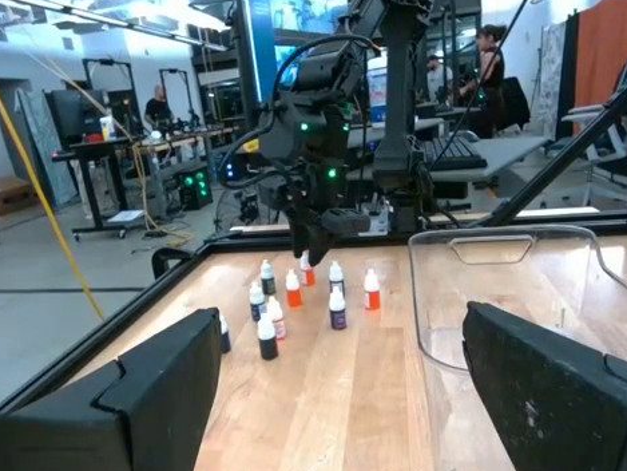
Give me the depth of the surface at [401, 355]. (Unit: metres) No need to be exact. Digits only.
0.43
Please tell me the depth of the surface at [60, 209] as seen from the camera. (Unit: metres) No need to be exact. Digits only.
4.82
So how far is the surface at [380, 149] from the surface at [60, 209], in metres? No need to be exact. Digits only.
5.08
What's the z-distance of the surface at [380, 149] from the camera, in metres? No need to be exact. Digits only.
0.71
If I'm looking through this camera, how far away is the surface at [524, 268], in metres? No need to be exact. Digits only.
0.61
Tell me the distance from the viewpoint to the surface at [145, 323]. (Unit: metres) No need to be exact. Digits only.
0.55
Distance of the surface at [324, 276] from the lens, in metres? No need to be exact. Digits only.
0.66
